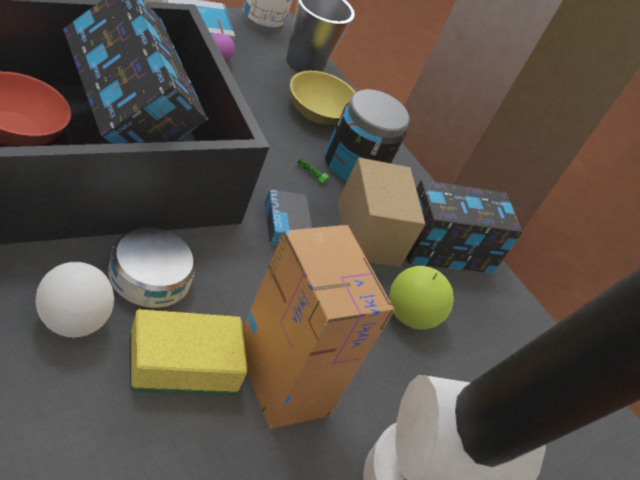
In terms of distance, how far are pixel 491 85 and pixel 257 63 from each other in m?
0.90

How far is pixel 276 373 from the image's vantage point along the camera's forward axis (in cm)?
75.2

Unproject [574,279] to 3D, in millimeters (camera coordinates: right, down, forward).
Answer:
(798, 124, 2567)

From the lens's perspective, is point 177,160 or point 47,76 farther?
point 47,76

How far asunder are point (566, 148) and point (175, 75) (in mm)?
1693

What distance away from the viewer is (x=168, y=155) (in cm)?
81.9

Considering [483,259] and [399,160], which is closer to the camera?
[483,259]

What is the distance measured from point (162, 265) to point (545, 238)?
2046 mm

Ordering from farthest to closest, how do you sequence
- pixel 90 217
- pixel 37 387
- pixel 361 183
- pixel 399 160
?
pixel 399 160
pixel 361 183
pixel 90 217
pixel 37 387

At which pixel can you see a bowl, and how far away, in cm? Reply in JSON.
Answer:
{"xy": [320, 96], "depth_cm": 116.7}

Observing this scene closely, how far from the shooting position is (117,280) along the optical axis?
81.2 centimetres

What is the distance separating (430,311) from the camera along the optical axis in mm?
883

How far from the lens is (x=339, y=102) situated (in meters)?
1.17

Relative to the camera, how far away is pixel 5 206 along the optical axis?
2.574 ft

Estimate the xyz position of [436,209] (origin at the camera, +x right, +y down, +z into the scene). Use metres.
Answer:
(0.136, -0.036, 0.956)

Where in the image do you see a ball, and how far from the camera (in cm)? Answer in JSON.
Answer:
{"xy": [74, 299], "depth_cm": 72.9}

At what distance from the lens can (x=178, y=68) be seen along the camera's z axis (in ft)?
2.91

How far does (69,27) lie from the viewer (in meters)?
0.92

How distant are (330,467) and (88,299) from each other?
10.71 inches
